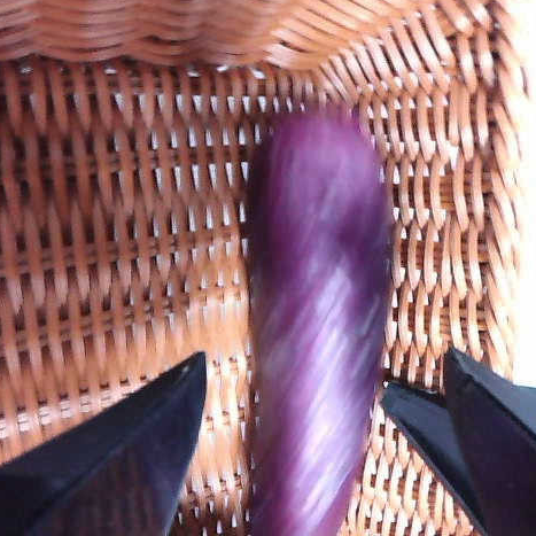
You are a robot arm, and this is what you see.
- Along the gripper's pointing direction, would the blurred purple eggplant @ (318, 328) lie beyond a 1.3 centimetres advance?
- yes
